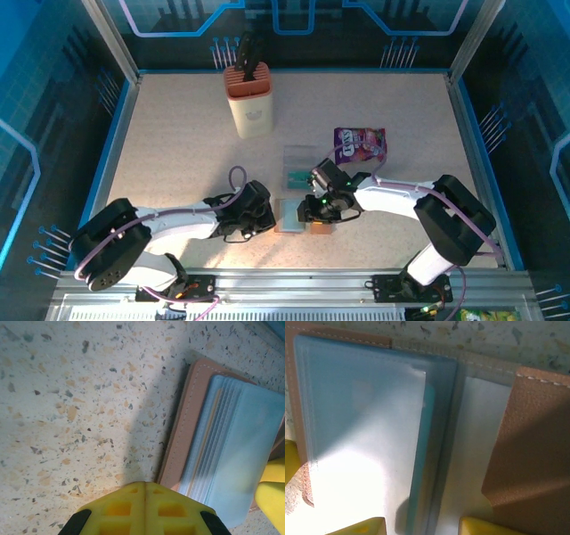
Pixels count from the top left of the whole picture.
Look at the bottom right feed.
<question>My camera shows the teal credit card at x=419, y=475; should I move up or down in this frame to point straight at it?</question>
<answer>Up.</answer>
